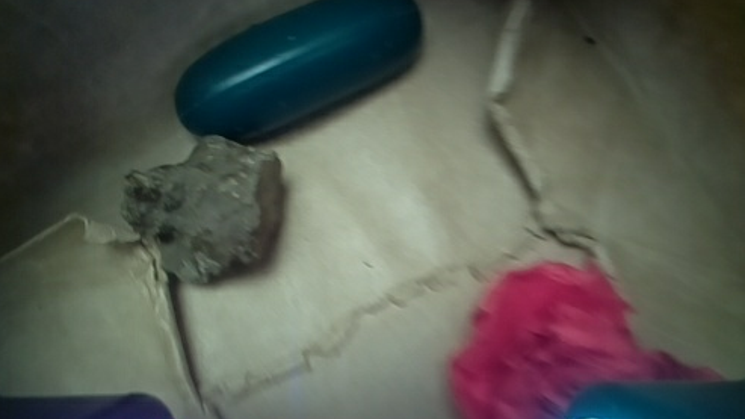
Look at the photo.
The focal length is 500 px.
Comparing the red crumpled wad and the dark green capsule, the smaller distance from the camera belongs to the red crumpled wad.
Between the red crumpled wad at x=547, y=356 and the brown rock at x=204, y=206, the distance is 81mm.
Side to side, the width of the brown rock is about 35mm.
